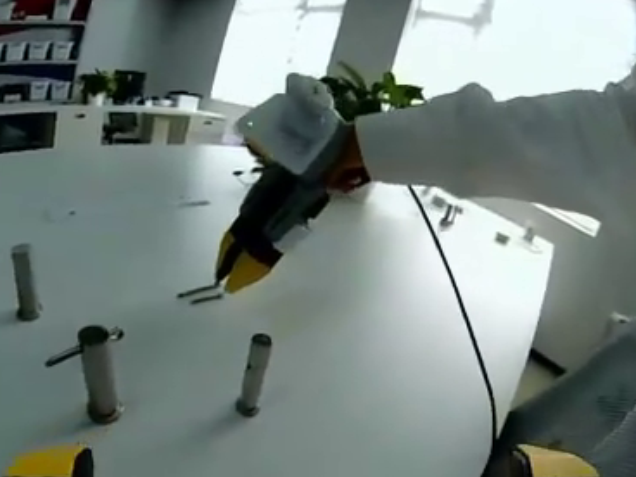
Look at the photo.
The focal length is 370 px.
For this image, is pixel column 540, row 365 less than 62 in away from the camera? no
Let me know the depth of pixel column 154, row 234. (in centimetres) 46.7 cm
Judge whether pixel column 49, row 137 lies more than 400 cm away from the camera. no
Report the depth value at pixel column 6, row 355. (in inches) 7.7 in
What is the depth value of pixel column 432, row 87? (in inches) 97.3 in
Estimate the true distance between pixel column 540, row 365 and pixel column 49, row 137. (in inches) 157.4 in
